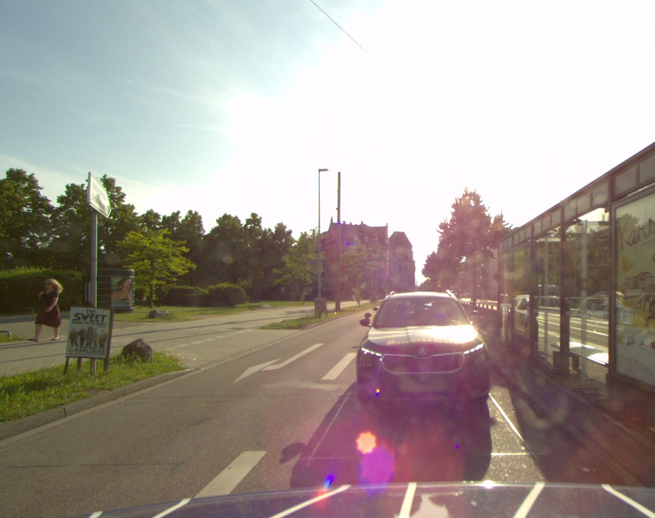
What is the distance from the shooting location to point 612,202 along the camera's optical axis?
3.44m

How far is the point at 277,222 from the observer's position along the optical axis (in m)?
65.4

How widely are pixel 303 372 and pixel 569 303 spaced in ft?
18.3

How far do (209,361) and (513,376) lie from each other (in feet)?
23.8

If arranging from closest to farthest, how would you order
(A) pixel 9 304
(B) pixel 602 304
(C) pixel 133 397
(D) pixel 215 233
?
(C) pixel 133 397 < (B) pixel 602 304 < (A) pixel 9 304 < (D) pixel 215 233

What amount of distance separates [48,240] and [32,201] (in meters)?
5.29

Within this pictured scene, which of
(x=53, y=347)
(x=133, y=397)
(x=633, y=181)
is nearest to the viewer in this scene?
(x=633, y=181)

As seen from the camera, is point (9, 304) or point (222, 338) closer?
point (222, 338)

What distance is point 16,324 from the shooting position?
2054cm

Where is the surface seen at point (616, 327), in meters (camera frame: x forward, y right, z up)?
(3.24, 2.94, -0.68)

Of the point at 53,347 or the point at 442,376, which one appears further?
the point at 53,347

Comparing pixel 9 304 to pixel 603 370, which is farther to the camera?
pixel 9 304

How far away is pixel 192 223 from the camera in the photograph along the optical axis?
54585 millimetres

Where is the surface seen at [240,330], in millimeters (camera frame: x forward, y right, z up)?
(16338, -3269, -2986)

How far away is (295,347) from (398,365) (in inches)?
316

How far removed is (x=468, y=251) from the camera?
52.7ft

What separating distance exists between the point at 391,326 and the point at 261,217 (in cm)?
5660

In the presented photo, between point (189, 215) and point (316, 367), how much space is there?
4976 centimetres

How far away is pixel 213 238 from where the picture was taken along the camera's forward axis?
5524cm

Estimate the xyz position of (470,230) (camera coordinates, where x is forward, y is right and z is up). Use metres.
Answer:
(15.63, 6.28, 1.27)

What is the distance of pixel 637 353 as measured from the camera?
2842 mm

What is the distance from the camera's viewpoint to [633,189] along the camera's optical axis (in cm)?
311

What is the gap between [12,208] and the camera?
40981mm
